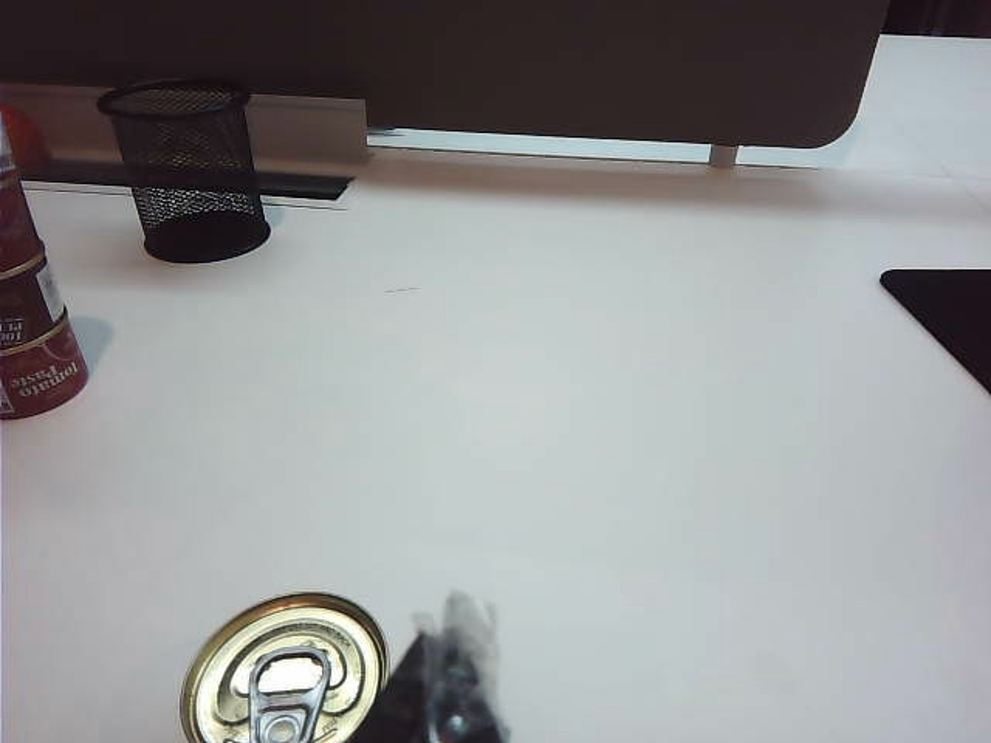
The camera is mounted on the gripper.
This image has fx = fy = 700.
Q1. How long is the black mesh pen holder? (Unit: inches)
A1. about 5.0 in

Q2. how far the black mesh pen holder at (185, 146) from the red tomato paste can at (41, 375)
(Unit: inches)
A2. about 6.8 in

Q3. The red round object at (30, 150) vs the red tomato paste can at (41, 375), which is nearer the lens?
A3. the red tomato paste can

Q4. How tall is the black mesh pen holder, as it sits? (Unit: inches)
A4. about 3.9 in

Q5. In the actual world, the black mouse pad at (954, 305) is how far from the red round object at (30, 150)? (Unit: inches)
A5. about 29.4 in

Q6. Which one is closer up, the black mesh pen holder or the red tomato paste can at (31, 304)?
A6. the red tomato paste can

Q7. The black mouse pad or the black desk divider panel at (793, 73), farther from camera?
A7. the black desk divider panel

